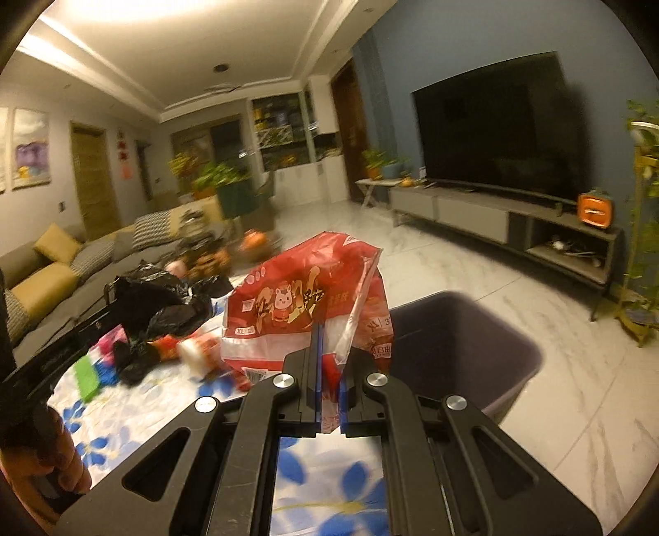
- Estimate depth: the surface at (447,116).
- ~1.49 m
- Please report the distance between the lens and the surface at (370,222).
- ~2.67 m
- What distance separates the surface at (364,135) from the camera?
- ~3.30 m
- Which one's further back, the surface at (133,210) or the surface at (218,421)?
- the surface at (133,210)
- What's the range from the camera to the surface at (137,119)?
- ~2.87 m
- In this picture, how far from the camera is the surface at (259,69)?
- ~3.15 m
